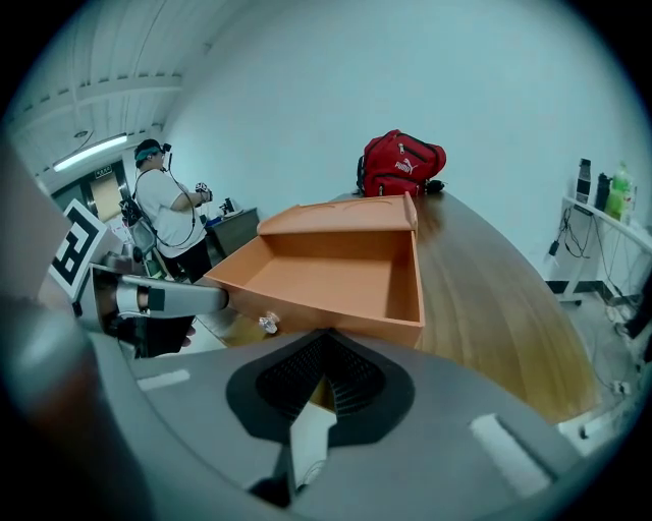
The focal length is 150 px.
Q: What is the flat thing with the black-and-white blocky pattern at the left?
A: It is a square marker, like the coded tags a camera can read.
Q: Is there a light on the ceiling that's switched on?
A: Yes, a long ceiling light is glowing on the left.
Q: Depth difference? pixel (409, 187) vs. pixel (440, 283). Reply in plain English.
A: by 40cm
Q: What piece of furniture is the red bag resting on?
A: A wooden table
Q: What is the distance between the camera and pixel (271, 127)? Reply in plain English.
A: About 88cm.
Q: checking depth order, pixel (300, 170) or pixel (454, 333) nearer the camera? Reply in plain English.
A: Pixel (454, 333) is closest.
